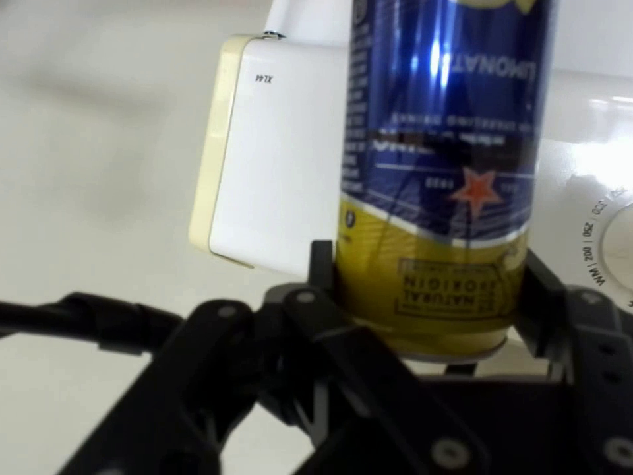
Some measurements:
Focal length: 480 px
Q1. From where this photo was taken, how far away is pixel (312,68)?
A1. Approximately 294mm

Q2. Which is nearer to us in this shot, pixel (4,362) or pixel (413,452)?
A2. Pixel (413,452)

Q3. I want to know how far pixel (295,420) is from the camera.
A3. Approximately 120mm

Q4. How far is pixel (33,210) from where the picture was taken?
A4. Approximately 735mm

